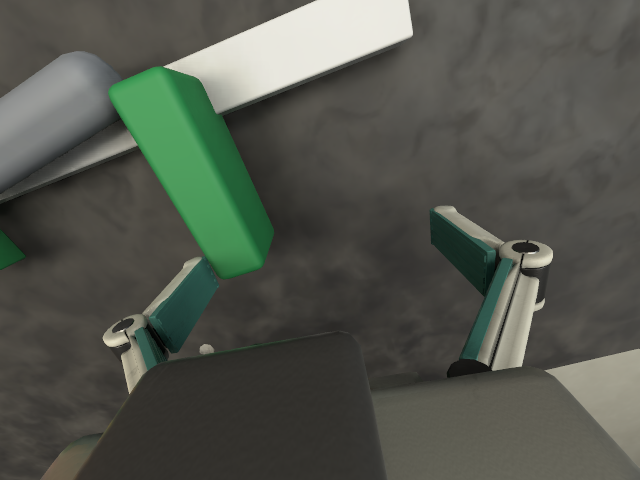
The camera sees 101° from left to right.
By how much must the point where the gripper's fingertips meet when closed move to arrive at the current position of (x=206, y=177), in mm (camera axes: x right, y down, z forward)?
(-60, -40, -29)

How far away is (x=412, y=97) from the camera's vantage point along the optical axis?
18.8 centimetres

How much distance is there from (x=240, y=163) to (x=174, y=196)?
2.15 inches

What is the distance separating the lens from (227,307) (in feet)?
0.87

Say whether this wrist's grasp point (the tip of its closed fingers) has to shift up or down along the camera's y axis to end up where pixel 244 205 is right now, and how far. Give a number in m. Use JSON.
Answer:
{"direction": "up", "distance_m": 0.028}

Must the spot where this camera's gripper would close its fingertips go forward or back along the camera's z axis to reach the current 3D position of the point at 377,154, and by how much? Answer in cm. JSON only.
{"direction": "forward", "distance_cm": 3.2}

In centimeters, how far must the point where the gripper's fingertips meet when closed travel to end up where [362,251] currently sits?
7.9

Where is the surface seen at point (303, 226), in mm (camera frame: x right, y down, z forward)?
(-14, -12, 229)

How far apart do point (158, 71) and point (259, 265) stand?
4.42 inches

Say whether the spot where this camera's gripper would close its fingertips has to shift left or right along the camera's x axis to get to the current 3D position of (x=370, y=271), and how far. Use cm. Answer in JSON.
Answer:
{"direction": "right", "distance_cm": 4.9}

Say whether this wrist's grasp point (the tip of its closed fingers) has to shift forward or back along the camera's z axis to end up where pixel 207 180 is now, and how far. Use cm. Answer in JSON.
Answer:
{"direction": "back", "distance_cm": 2.8}

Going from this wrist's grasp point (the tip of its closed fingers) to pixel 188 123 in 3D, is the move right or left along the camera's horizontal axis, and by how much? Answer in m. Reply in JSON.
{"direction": "left", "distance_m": 0.065}

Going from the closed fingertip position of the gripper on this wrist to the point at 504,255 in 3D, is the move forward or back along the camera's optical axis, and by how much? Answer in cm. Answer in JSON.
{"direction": "back", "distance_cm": 6.8}

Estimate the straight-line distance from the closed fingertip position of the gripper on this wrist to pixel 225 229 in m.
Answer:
0.06

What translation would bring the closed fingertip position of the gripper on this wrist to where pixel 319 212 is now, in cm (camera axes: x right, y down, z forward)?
(0.1, -2.9, 5.1)

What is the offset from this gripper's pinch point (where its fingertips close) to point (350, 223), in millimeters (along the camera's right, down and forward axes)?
(28, -20, 56)

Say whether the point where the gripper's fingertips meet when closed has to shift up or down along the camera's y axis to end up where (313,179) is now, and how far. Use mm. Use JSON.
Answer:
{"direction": "up", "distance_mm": 54}

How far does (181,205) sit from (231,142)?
0.195 feet

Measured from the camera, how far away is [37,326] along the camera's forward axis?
0.883ft

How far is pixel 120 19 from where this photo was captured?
165mm
